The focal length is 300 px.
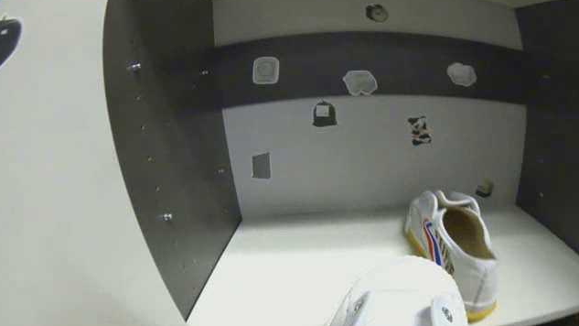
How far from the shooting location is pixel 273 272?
30.1 centimetres

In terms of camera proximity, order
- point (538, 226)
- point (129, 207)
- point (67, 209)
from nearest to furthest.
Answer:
1. point (67, 209)
2. point (129, 207)
3. point (538, 226)

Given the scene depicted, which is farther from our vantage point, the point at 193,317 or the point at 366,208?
the point at 366,208

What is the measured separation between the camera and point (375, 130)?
1.330ft

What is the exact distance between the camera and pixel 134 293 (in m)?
0.153

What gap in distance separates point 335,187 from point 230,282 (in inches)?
8.87

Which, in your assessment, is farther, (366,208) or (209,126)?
(366,208)

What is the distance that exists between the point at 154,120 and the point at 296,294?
0.230m

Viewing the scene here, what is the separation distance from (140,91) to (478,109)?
425mm

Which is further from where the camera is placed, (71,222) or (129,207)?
(129,207)

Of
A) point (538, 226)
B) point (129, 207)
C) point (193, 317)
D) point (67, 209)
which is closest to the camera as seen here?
point (67, 209)

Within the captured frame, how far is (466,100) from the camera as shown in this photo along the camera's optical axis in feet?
1.198

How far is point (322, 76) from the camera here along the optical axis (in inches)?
15.13

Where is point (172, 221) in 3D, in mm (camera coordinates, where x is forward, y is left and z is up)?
(253, 110, -56)

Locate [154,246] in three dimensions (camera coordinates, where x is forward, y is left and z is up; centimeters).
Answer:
(21.4, 11.4, -7.2)

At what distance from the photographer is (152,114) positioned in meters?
0.239

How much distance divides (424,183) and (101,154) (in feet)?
1.384

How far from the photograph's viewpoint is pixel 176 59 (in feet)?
0.948

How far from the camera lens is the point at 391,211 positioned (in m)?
0.426

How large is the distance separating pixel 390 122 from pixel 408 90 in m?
0.060

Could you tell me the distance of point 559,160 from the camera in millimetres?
273

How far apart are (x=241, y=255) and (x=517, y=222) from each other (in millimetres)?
413

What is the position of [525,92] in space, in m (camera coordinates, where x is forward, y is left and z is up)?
(0.343, -0.361, 0.161)
